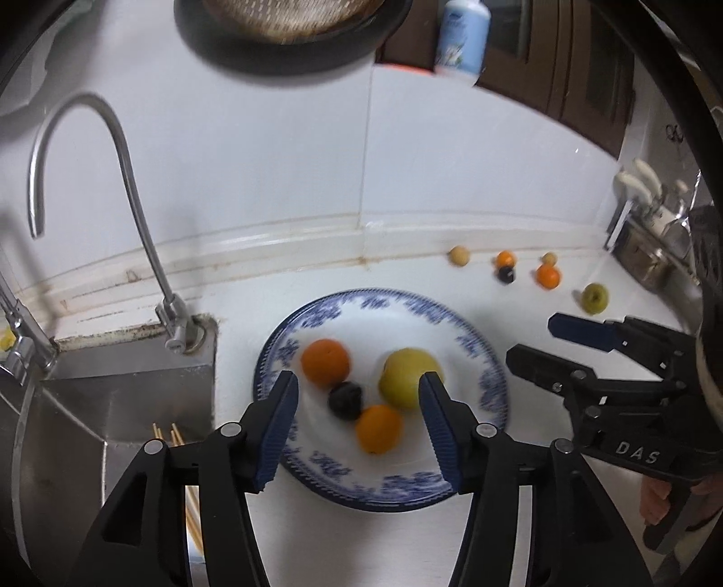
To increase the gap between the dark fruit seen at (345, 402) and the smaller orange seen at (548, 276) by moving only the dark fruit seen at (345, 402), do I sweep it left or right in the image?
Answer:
Left
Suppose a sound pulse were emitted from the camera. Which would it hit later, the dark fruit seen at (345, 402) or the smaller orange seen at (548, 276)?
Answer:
The smaller orange
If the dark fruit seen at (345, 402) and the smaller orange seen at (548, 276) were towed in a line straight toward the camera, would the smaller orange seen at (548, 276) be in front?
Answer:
No
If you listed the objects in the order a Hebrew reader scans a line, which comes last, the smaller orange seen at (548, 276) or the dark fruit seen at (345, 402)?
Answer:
The dark fruit
